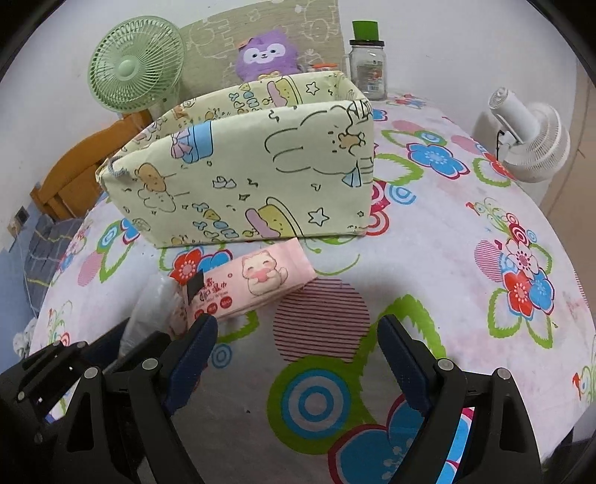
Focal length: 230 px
- front-most of pixel (104, 203), pixel (405, 260): pixel (405, 260)
- distance from pixel (123, 313) to pixel (444, 224): 0.285 m
- dist pixel (347, 329) to pixel (104, 203): 0.446 m
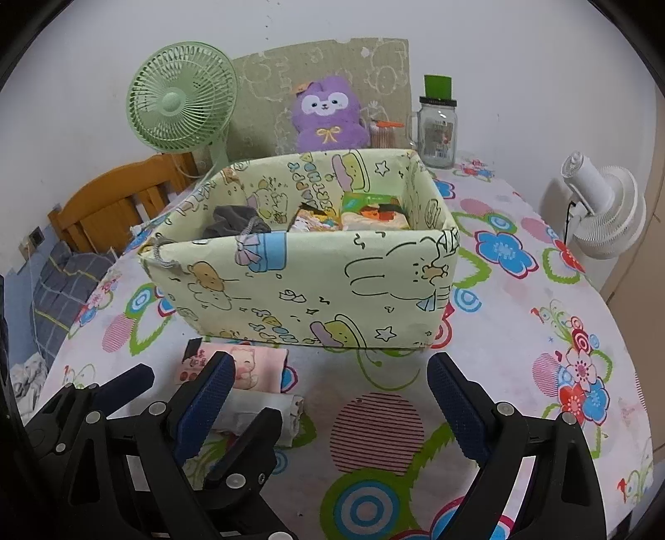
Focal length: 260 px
- front-most of pixel (148, 380), pixel (226, 334): pixel (148, 380)
- distance from pixel (327, 342) to pixel (226, 334): 0.080 m
- dist pixel (304, 225) to pixel (342, 488): 0.185 m
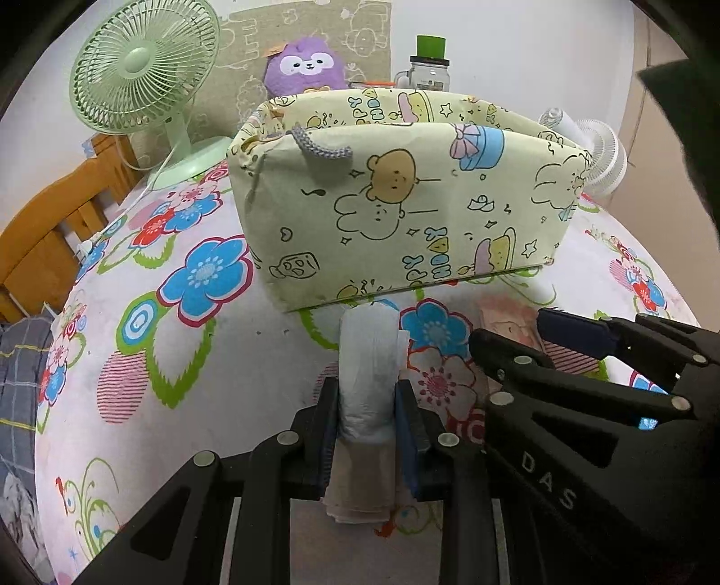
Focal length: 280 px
- front-most of pixel (236, 462), pixel (571, 368): pixel (236, 462)
- distance from pixel (160, 257) to pixel (571, 368): 0.329 m
- dist pixel (300, 492) to pixel (408, 97): 0.270 m
